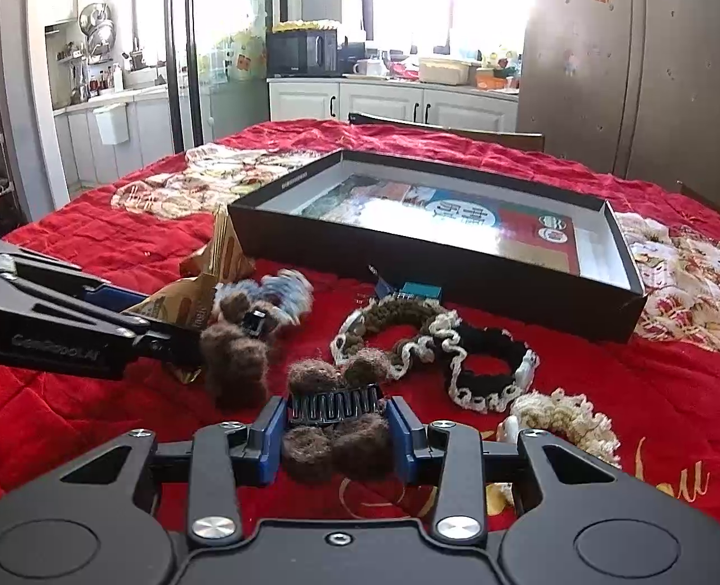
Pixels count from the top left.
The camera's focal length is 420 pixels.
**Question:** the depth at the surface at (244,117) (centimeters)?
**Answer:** Roughly 223cm.

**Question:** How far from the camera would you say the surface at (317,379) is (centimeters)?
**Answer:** Roughly 15cm.

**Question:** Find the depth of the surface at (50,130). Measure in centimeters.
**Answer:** Roughly 112cm.

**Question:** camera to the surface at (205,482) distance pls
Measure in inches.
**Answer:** Roughly 3in.

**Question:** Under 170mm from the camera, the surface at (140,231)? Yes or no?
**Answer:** No.

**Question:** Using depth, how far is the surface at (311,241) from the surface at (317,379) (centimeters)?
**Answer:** Roughly 18cm.

